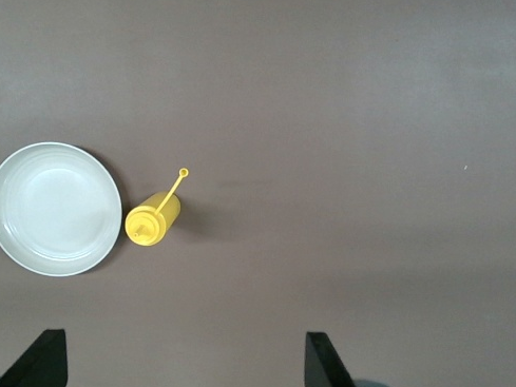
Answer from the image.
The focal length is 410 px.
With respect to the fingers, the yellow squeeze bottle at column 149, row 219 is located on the left.
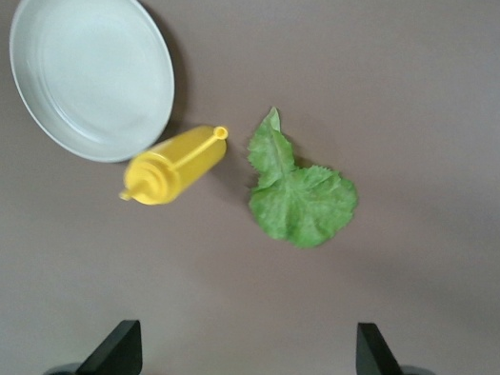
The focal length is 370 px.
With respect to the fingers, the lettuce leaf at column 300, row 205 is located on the right.
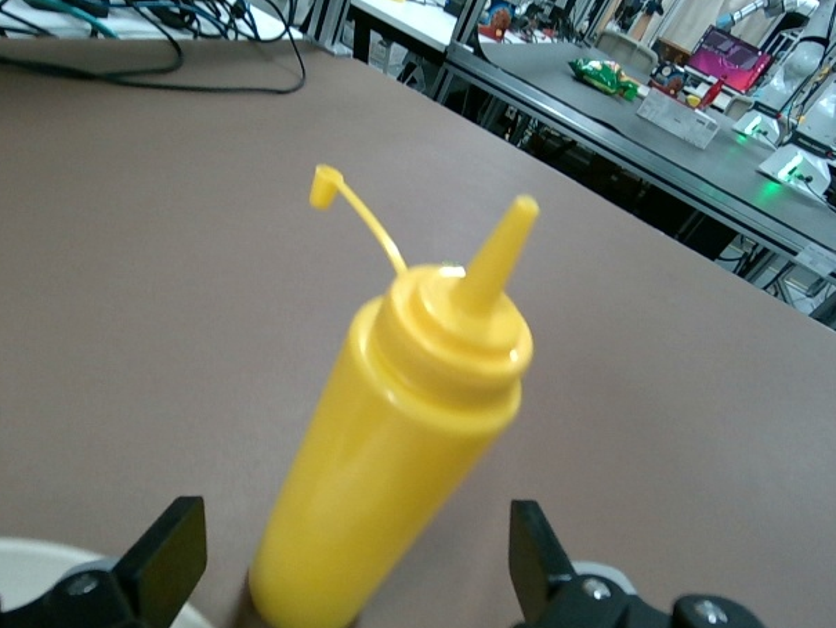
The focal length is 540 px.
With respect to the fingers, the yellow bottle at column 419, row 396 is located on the right.
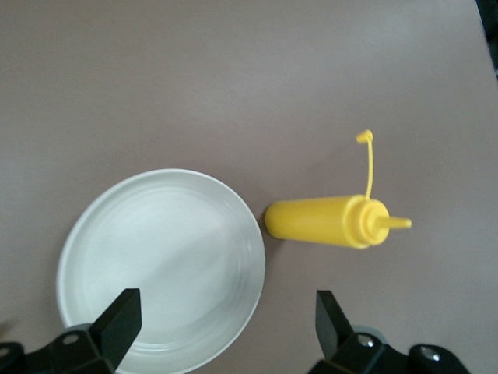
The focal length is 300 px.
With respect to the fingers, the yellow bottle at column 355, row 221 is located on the right.
